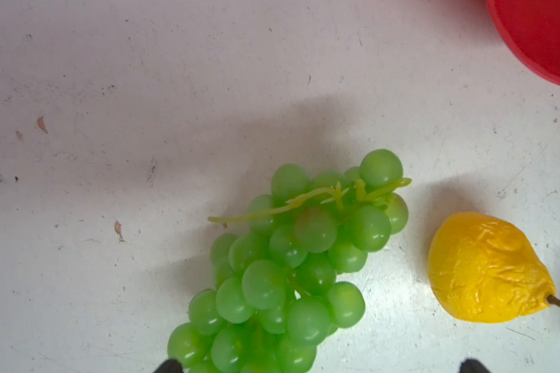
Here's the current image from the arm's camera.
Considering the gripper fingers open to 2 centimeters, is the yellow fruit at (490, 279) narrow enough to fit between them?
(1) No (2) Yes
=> (1)
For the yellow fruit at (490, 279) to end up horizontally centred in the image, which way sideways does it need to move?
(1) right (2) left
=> (2)
